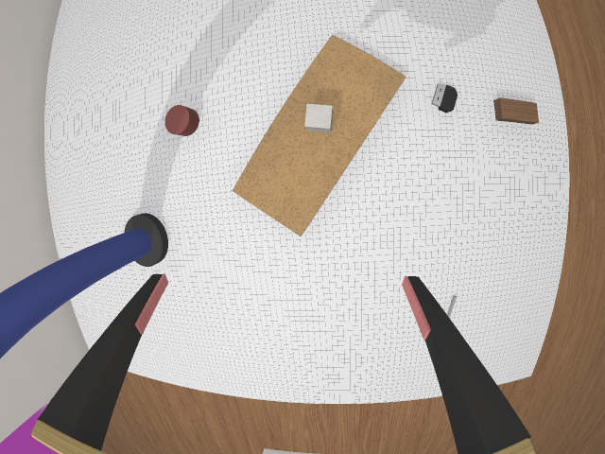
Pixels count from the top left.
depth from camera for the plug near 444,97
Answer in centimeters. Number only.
30
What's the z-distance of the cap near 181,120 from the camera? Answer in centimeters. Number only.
35
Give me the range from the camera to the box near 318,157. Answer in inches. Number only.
13
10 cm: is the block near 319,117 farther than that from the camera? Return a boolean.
true
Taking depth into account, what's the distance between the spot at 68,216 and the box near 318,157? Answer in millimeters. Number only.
550
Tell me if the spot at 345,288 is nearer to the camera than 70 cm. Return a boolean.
true
